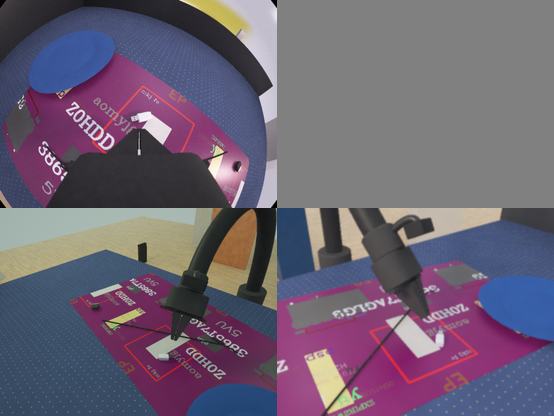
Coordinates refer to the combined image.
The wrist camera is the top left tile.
**Question:** For the fingers to point straight at the plate @ x=70, y=60, how much horizontal and vertical travel is needed, in cm? No need to be exact. Spell it out.
**Answer:** seventeen centimetres left; twelve centimetres up

**Question:** how far r the fingers from the plug @ x=142, y=117
Report lengths in cm. No need to be exact. Spell it out.
**Answer:** four centimetres

**Question:** In the direction the gripper is pointing, how far off is the plate @ x=70, y=60, in cm? No need to be exact. Spell it out.
**Answer:** ten centimetres

